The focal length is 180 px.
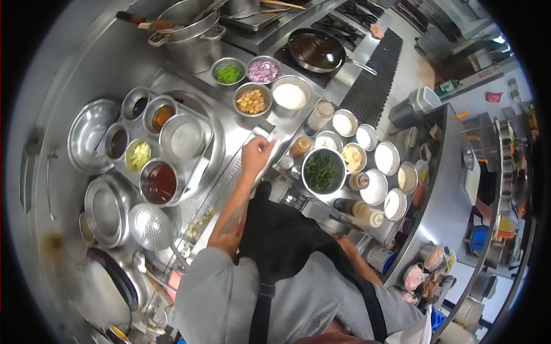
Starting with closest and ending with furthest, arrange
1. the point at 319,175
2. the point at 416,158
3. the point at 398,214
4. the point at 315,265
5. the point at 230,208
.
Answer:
the point at 315,265, the point at 230,208, the point at 319,175, the point at 398,214, the point at 416,158

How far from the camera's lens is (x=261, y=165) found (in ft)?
1.61

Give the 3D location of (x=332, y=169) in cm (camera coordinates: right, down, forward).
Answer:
(21.9, -3.2, 64.2)

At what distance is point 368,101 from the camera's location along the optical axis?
154.6 cm

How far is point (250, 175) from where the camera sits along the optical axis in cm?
47.9

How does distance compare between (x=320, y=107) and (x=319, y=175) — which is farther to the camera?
(x=319, y=175)

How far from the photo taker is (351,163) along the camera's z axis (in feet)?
2.37

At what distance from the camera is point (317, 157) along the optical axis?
0.62m

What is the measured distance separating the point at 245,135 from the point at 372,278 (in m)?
0.74

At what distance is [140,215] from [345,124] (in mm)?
1012

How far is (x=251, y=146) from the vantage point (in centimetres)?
48.1

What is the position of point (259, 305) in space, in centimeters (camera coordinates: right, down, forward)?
(-2.0, 16.3, 18.1)

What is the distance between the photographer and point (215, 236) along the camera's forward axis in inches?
17.21

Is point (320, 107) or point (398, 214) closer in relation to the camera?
point (320, 107)

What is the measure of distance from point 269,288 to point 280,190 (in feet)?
4.06

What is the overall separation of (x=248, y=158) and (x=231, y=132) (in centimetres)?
31.9

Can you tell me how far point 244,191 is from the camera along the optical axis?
47.3 centimetres

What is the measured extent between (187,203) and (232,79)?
22.69 inches

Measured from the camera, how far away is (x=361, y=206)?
1.832 feet

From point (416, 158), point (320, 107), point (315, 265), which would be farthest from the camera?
point (416, 158)

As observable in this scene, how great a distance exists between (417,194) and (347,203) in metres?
0.70

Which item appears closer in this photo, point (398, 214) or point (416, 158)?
point (398, 214)

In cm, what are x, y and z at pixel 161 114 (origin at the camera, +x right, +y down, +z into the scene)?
(-44.3, -24.8, 54.8)
